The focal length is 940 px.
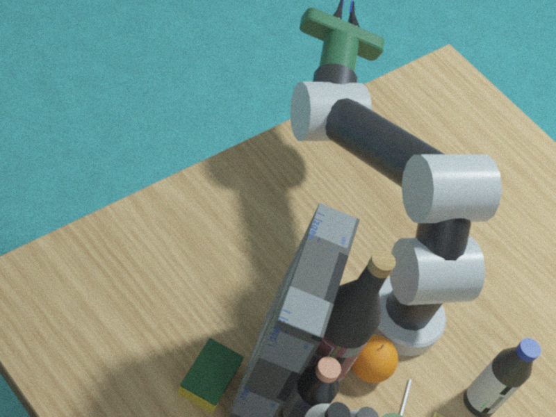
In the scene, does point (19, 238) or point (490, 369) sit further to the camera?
point (19, 238)

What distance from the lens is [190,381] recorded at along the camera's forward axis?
1260mm

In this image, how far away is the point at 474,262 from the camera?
1304mm

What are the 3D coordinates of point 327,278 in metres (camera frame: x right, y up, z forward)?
(0.058, -0.082, 1.100)

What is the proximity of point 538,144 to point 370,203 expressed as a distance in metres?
0.410

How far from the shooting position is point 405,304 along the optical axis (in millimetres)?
1314

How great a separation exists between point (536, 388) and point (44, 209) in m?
1.202

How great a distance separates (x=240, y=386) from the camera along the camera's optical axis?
1.268 m

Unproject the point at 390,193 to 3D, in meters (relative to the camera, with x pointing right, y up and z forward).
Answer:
(0.193, 0.026, 1.603)

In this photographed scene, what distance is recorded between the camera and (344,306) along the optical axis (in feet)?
3.850

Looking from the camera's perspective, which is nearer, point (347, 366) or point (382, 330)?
point (347, 366)

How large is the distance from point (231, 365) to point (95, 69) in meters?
1.358

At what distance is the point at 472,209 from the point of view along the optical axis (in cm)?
126.2

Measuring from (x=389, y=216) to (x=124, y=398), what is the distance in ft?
1.834

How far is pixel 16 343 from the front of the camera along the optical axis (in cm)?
126.2

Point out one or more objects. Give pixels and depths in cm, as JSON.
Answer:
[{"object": "box", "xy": [297, 315], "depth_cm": 105.8}, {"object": "sponge", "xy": [210, 375], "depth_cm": 127.3}, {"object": "bottle", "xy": [313, 388], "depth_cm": 120.2}]

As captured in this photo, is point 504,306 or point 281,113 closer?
point 504,306

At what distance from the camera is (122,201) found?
1.449 meters
